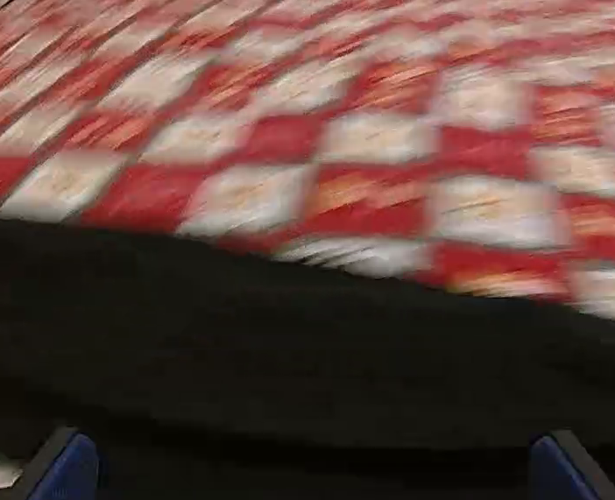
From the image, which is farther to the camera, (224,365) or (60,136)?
(60,136)

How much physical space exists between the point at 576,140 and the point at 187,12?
24.89 inches

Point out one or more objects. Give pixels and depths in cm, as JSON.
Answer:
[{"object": "pants", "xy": [271, 342], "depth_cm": 30.0}]

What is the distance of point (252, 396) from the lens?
10.92 inches

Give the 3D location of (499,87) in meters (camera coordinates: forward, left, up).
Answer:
(0.578, -0.221, 0.191)

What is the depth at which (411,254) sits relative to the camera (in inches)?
13.68

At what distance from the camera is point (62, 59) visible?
0.685m

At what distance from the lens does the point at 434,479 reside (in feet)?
0.744

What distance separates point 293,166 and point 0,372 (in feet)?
0.930

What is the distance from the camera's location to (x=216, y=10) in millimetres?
820

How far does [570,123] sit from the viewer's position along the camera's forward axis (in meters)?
0.520

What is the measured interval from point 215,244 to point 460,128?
26.9 cm

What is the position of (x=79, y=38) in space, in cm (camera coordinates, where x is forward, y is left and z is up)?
(75.1, 35.8, 33.8)

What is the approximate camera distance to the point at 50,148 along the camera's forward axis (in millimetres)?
491

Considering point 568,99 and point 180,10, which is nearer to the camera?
point 568,99

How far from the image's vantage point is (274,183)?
0.436m

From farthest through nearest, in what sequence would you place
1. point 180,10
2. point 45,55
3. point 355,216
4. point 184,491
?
point 180,10 → point 45,55 → point 355,216 → point 184,491

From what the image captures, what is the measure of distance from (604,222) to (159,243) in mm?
333
